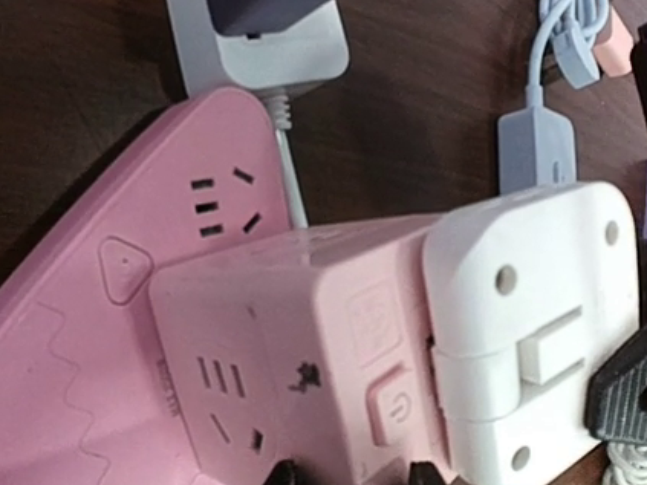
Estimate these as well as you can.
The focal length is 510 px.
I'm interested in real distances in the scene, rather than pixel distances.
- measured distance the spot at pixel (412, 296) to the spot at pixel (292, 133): 11 cm
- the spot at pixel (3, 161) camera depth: 13 cm
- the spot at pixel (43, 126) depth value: 14 cm
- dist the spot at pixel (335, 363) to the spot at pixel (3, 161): 12 cm
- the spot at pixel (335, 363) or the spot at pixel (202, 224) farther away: the spot at pixel (202, 224)
